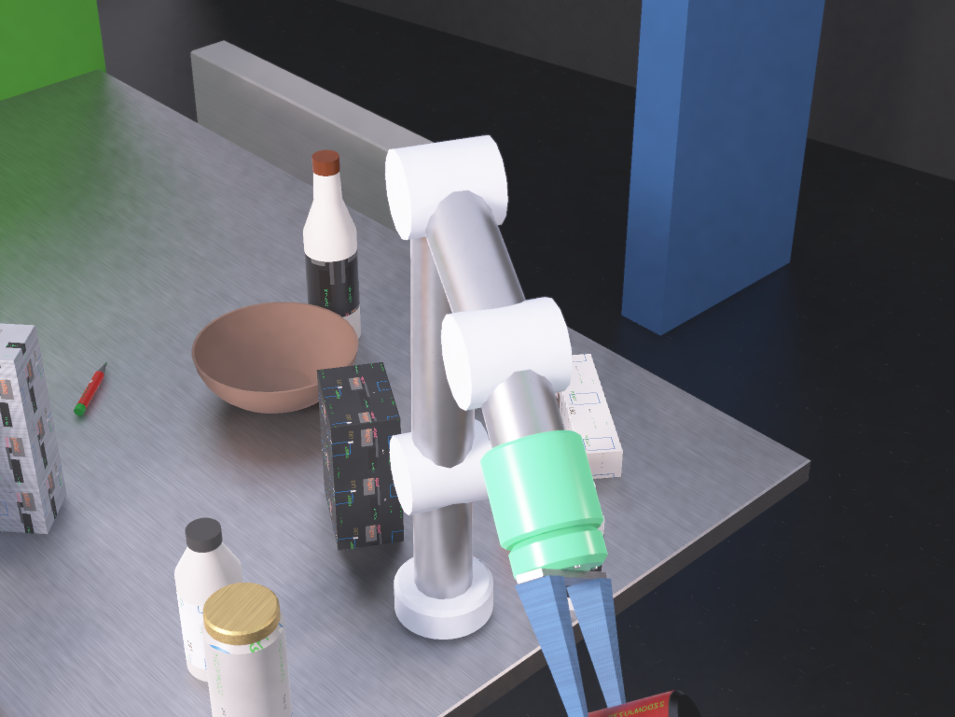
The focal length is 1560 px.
Depth-wise, the surface at (x=213, y=573) or the surface at (x=923, y=657): which comes first?
The surface at (x=213, y=573)

Depth-wise, the surface at (x=269, y=110) or the bowl at (x=272, y=354): which comes first?
The bowl at (x=272, y=354)

Depth-wise, the surface at (x=352, y=405) or the bottle at (x=331, y=245): which comes first?
The surface at (x=352, y=405)

Depth-wise, the box at (x=359, y=455) or the marker at (x=89, y=391): which comes first?
The box

Depth-wise, the surface at (x=898, y=197) or the surface at (x=437, y=509): which comes first?
The surface at (x=437, y=509)

Quick one: depth of the surface at (x=354, y=485)? I need it in feet.
4.8 ft

I'd like to know the distance between the marker at (x=89, y=391) and the surface at (x=437, y=509). I need it in feet.
1.8 ft

